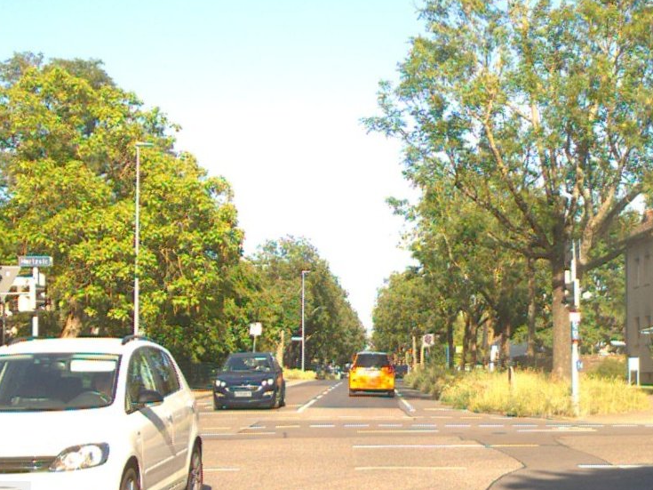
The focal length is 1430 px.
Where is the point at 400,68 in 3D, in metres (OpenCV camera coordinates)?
(2.02, -4.55, 39.13)

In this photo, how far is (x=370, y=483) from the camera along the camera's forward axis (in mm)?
15809

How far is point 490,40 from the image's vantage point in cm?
3969

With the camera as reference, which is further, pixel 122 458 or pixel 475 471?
pixel 475 471

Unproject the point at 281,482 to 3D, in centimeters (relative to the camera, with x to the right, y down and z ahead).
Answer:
(-52, 256, 1617)

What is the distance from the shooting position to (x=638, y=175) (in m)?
36.1

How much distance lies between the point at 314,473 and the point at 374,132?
22.5 m

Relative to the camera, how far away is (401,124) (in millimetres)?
38833

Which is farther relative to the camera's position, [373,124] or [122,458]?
[373,124]

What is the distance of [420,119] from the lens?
3913cm

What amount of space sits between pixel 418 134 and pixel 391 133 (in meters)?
1.38

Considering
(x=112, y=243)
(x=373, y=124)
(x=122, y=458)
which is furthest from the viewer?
(x=112, y=243)

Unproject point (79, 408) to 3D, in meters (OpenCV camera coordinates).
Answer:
(-1.96, 1.24, 11.49)

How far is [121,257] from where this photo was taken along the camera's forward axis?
5400 centimetres

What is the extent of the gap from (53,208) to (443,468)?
1622 inches

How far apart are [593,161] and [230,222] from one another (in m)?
22.2

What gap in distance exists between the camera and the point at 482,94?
119 ft

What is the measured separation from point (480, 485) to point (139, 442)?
17.2 feet

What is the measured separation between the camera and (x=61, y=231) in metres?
50.3

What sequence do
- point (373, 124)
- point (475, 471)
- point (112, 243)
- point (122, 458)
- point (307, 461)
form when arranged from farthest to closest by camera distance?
1. point (112, 243)
2. point (373, 124)
3. point (307, 461)
4. point (475, 471)
5. point (122, 458)

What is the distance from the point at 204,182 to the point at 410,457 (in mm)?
33818

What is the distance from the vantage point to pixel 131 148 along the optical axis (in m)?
55.3
